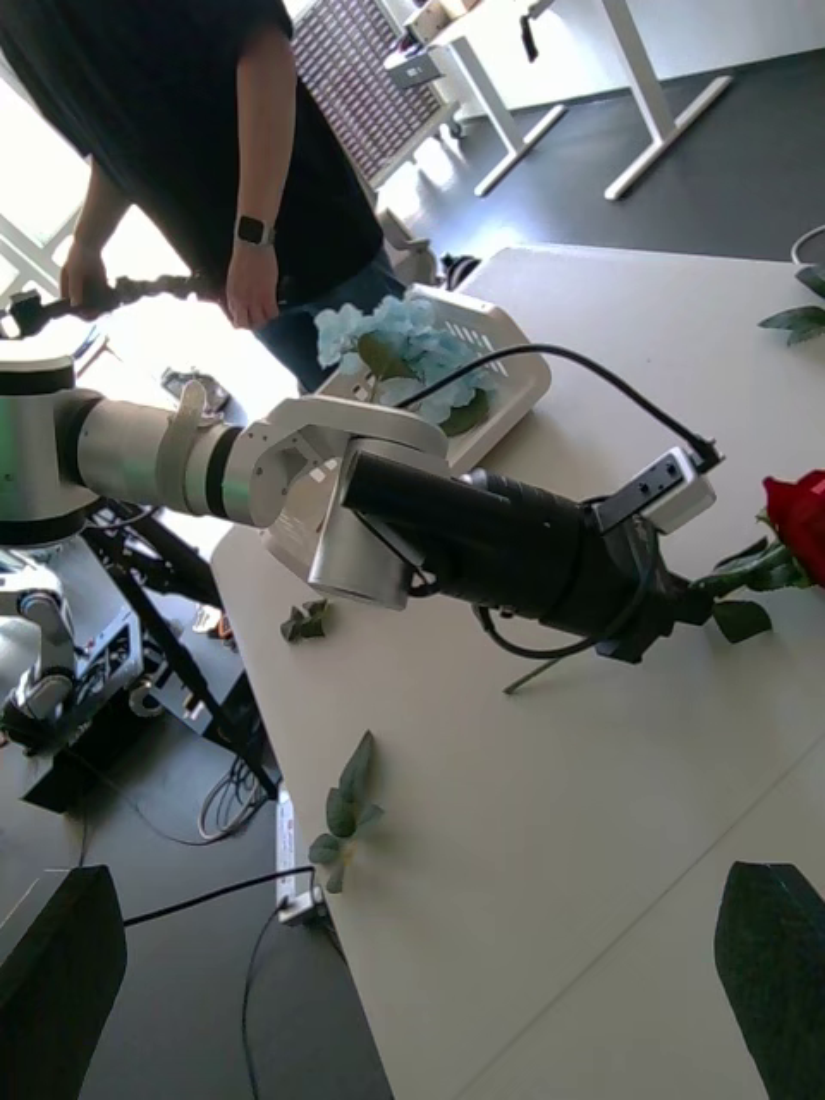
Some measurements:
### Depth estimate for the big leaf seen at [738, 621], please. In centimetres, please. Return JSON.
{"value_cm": 46.3}

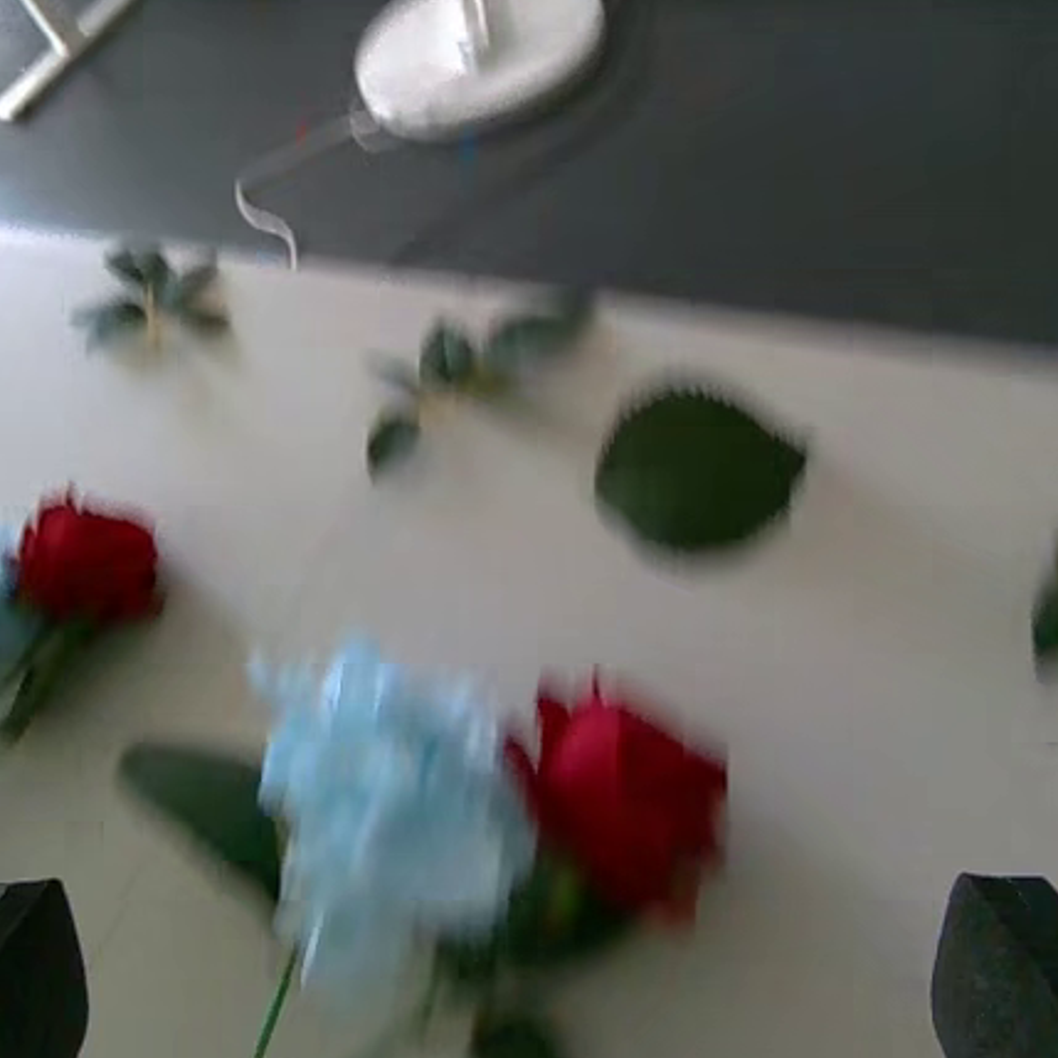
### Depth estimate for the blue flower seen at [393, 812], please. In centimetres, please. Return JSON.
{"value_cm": 30.7}

